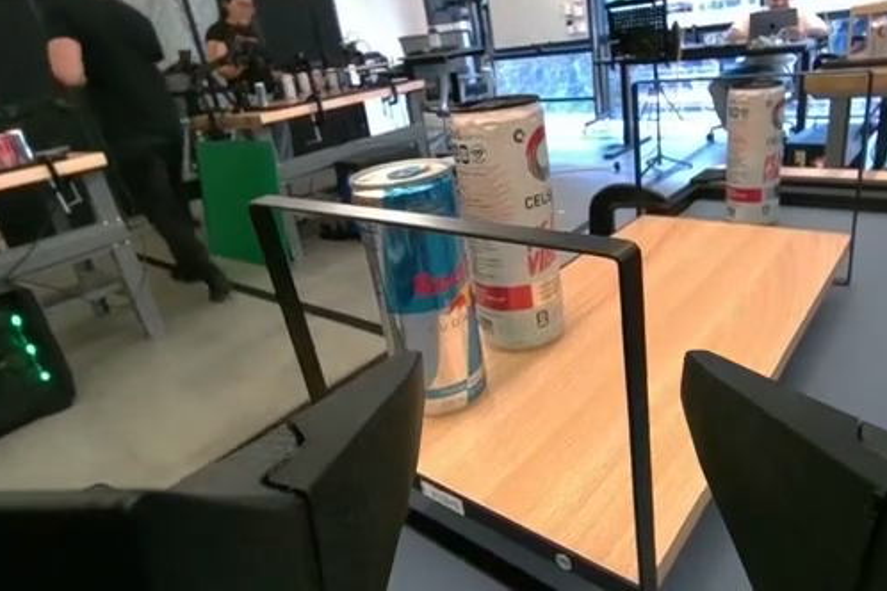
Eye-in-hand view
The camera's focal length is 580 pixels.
If the gripper moves 0.45 m in the direction it points, is it still short of the can at pixel (499, 121), or not? True or false?
Answer:
false
Determine the vertical component, in the gripper camera image, of the can at pixel (499, 121)'s offset from the gripper's pointing line. Round it. Tell me briefly.
Answer:
The can at pixel (499, 121) is 0.03 m up.
Must the end effector translate rightward to align with the can at pixel (499, 121)? True or false?
Answer:
false
